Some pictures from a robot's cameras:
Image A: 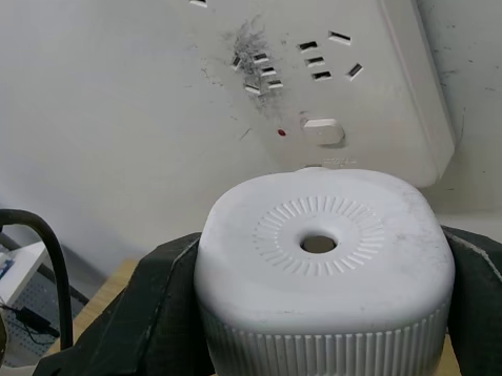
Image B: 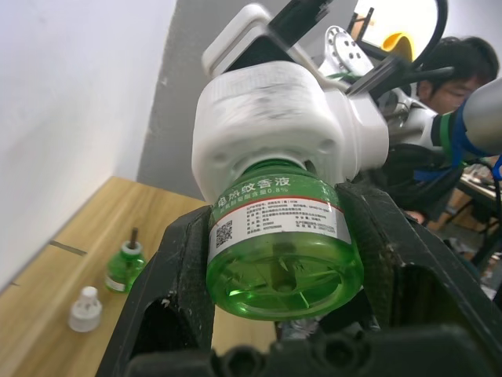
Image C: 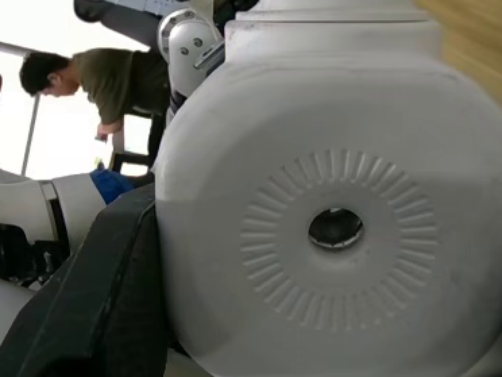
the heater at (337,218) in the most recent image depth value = 8.2 centimetres
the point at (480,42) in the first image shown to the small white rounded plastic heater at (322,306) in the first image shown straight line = 12.2 centimetres
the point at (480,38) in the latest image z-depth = 40.2 centimetres
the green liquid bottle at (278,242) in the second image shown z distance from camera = 7.2 centimetres
